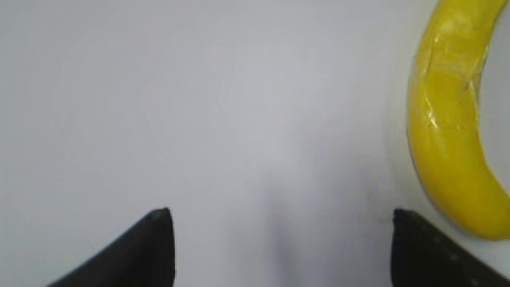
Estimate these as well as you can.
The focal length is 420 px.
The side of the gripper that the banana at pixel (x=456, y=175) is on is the right.
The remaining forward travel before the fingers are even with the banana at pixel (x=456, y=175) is 7.5cm.
